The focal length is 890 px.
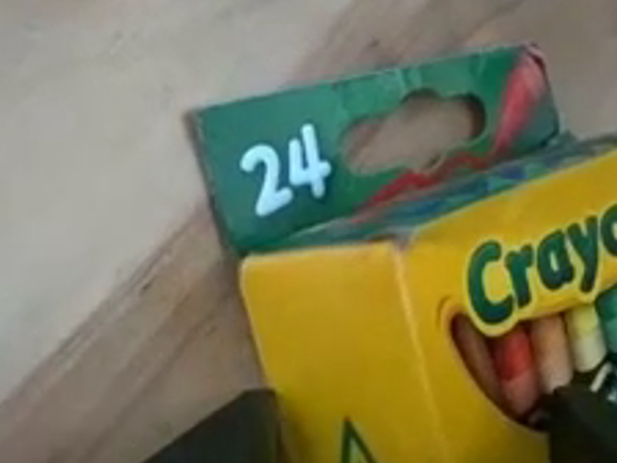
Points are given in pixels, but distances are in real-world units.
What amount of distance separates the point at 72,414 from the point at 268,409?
21 mm

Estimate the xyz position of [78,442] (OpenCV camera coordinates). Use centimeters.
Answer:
(-2.4, 2.2, 9.4)

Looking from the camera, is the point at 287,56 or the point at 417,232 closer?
the point at 417,232

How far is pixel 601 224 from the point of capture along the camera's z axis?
0.365 feet

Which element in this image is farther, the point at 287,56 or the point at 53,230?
the point at 287,56

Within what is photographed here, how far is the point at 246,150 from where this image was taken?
0.11 m

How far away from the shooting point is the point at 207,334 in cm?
10.4

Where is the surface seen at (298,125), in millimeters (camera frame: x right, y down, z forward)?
(-1, -13, 112)

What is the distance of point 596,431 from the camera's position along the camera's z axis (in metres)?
0.09

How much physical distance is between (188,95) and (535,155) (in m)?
0.05

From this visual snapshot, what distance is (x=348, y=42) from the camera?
4.78 inches

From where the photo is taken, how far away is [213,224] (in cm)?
10.5

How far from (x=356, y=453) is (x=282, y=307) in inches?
0.71

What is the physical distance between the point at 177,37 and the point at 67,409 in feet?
0.14

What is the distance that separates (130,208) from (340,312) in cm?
2.6

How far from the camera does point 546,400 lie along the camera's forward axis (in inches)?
3.99

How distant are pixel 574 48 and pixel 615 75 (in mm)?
12

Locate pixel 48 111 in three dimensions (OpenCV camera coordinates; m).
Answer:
(-0.027, -0.013, 0.096)

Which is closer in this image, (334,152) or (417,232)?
(417,232)

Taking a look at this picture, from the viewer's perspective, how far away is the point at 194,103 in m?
0.11

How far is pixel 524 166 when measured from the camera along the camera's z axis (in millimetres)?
116
